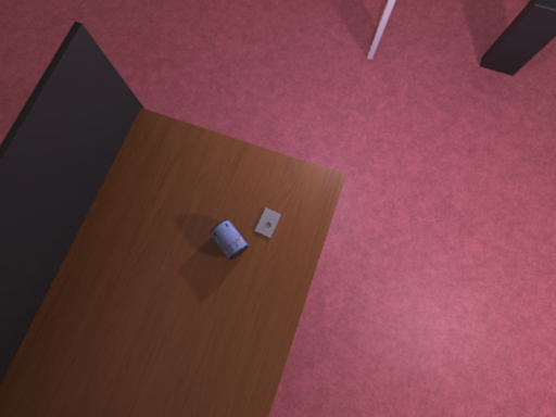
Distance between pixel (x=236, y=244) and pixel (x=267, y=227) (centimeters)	13.5
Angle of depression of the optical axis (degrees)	76
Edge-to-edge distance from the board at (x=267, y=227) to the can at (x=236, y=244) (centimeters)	5.1
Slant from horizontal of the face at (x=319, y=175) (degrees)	0
